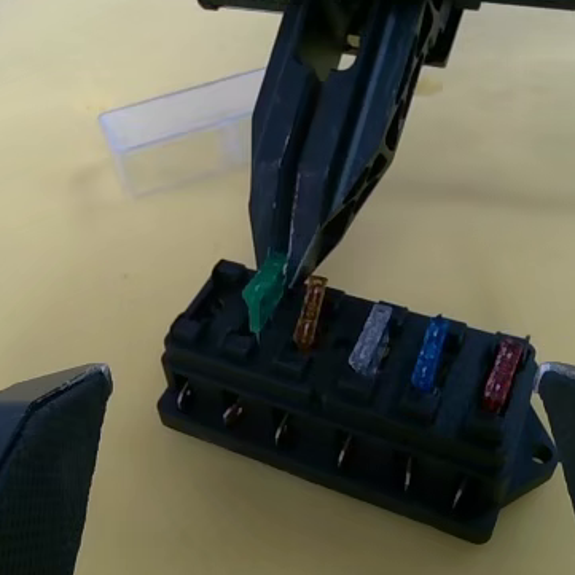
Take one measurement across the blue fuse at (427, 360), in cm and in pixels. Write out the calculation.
Actual size ≈ 1.9 cm
Endpoints: (420, 391), (439, 317)
Size in pixels = √((439 - 420)² + (391 - 317)²) = 76 px
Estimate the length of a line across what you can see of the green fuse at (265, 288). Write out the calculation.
Actual size ≈ 1.9 cm
Endpoints: (249, 317), (284, 256)
Size in pixels = √((284 - 249)² + (317 - 256)²) = 70 px
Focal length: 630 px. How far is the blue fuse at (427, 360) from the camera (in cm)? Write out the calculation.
Distance = focal length × actual size / size in pixels = 630 × 1.9 / 76 = 15.8 cm
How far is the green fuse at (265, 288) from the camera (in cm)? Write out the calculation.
Distance = focal length × actual size / size in pixels = 630 × 1.9 / 70 = 17.1 cm
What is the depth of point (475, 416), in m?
0.14
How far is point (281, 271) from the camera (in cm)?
16.8
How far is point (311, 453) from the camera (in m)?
0.17
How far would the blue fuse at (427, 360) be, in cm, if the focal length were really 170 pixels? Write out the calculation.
Distance = focal length × actual size / size in pixels = 170 × 1.9 / 76 = 4.2 cm
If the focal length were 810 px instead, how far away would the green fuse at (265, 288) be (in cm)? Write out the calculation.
Distance = focal length × actual size / size in pixels = 810 × 1.9 / 70 = 22.0 cm
